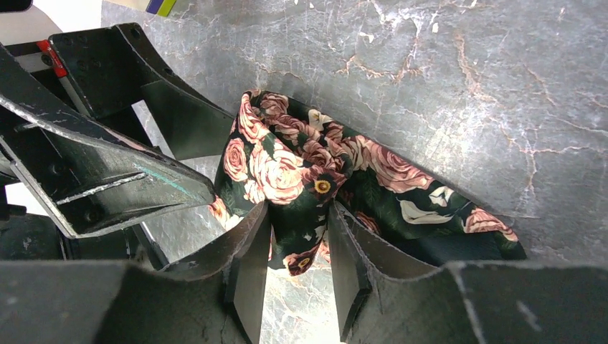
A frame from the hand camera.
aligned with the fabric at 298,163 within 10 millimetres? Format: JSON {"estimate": false}
